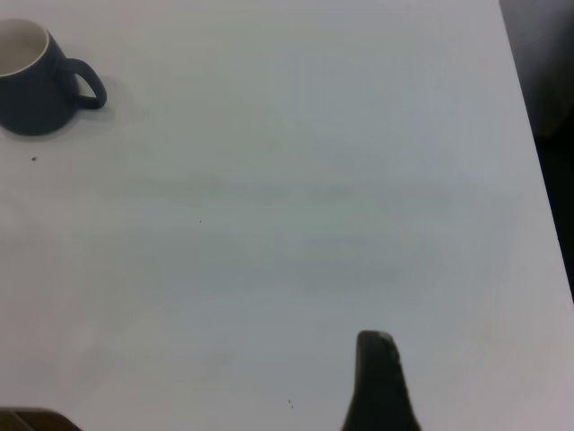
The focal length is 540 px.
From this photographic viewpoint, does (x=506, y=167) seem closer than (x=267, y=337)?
No

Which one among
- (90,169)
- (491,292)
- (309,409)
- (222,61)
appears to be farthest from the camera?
(222,61)

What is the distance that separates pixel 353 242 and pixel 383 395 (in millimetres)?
416

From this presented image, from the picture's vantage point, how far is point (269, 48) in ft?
2.035

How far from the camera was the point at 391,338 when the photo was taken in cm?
46.8

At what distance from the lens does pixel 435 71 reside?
1.985 feet

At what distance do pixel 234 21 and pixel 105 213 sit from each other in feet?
0.910

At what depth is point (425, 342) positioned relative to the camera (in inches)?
18.37

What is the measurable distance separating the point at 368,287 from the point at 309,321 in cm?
6.2

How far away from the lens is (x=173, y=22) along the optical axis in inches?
25.10

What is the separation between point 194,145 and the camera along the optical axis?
1.834 feet

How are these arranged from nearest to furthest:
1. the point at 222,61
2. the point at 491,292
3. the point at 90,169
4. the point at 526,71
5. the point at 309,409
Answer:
1. the point at 309,409
2. the point at 491,292
3. the point at 90,169
4. the point at 222,61
5. the point at 526,71

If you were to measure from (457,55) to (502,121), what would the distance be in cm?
9.8

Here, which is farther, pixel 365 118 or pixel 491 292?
pixel 365 118

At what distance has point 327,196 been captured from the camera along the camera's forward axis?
532 millimetres

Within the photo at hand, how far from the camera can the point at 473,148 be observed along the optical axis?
558 millimetres

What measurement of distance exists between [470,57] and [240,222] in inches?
12.75

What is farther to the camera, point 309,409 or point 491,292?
point 491,292

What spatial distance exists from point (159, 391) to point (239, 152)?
242 mm

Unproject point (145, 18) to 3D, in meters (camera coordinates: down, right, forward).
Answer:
(-0.235, -0.159, 0.640)

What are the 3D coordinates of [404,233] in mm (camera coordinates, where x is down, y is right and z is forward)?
(13, 115, 514)

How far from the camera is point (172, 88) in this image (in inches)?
23.34

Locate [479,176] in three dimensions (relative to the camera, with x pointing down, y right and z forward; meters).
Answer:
(-0.043, 0.195, 0.543)
